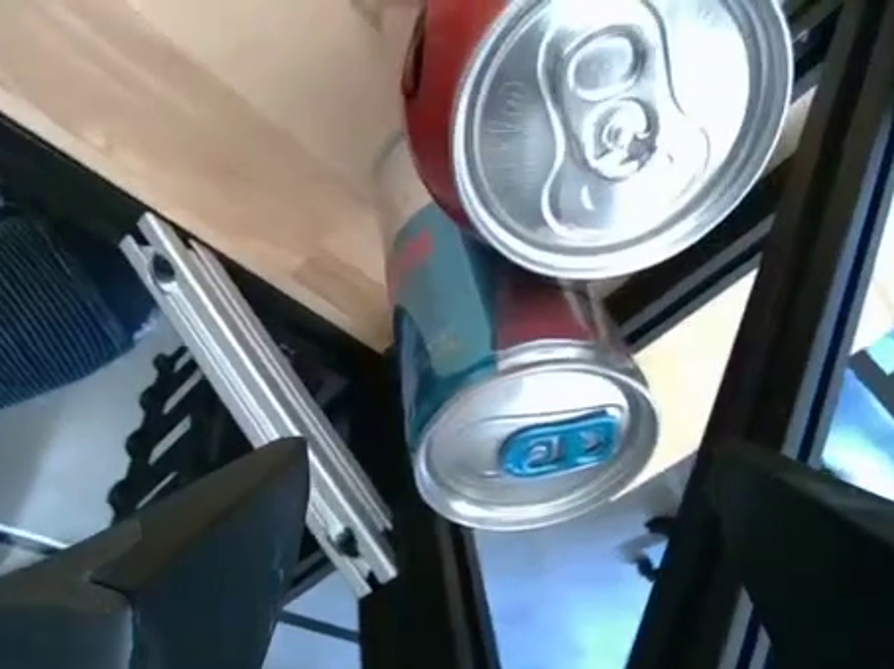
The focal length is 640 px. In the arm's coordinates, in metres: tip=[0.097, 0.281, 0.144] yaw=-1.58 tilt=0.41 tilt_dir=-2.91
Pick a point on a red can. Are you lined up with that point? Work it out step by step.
Red can: at (611, 128)
Where the gripper would land: (491, 380)
Offset right in the picture ≈ 0.017 m
Offset up in the picture ≈ 0.047 m
Picture right, in the arm's axes = (cos(yaw), sin(yaw)) = (cos(-1.58), sin(-1.58)) = (-0.009, -1.000)
Picture up, in the arm's axes = (-sin(yaw), cos(yaw)) = (1.000, -0.009)
Move = offset right · picture right + offset up · picture up = 0.017 · (-0.009, -1.000) + 0.047 · (1.000, -0.009) = (0.047, -0.017) m
Goal = tip + move = (0.097, 0.281) + (0.047, -0.017) = (0.144, 0.264) m
Distance to move = √(0.047² + (-0.017)²) = 0.050 m
Lined up (within 0.02 m)? 0.050 ≥ 0.02, so no
